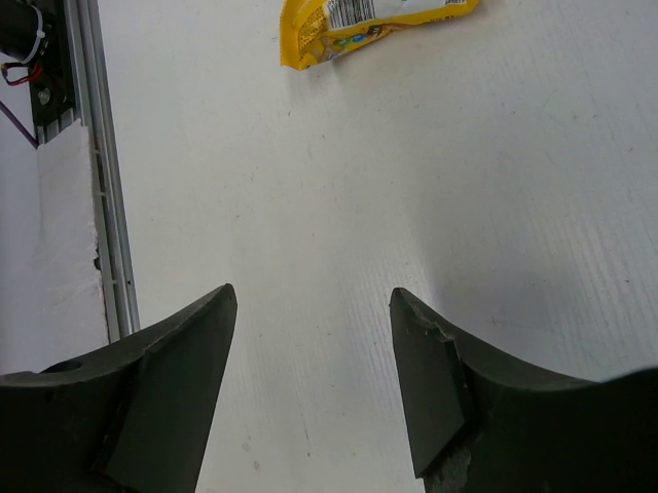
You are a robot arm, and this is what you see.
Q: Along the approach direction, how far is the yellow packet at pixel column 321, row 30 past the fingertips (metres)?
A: 0.185m
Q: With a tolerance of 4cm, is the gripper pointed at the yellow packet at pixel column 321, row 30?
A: Yes
